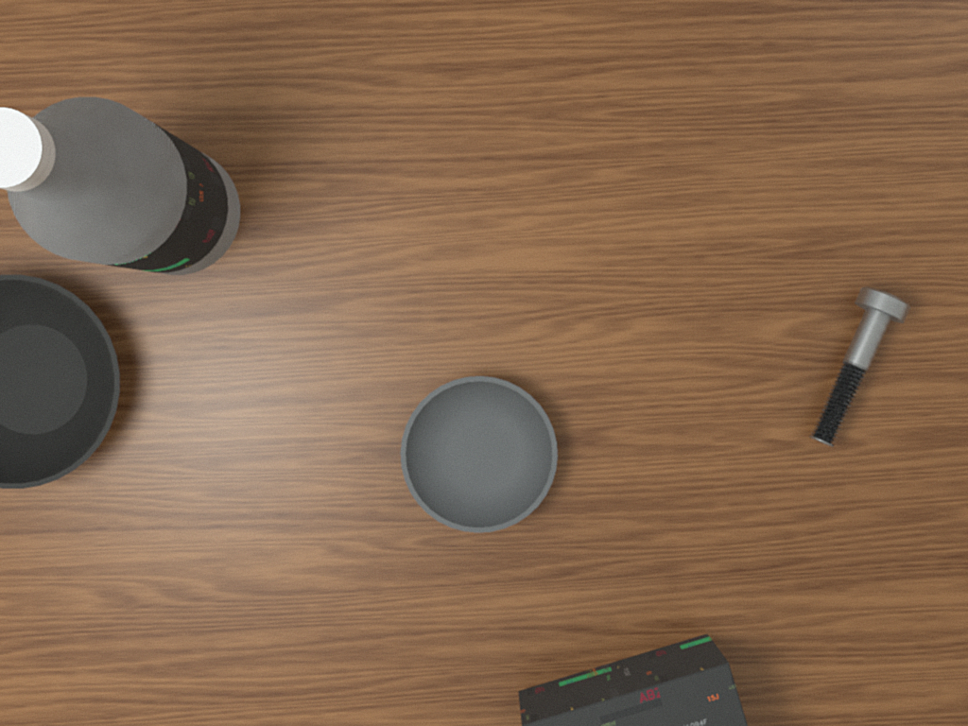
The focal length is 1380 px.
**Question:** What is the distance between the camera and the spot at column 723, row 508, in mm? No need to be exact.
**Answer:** about 831 millimeters

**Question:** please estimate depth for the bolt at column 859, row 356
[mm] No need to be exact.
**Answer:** about 806 millimeters

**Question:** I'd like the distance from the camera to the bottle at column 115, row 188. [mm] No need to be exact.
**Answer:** about 605 millimeters

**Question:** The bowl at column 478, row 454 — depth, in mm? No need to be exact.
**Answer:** about 826 millimeters

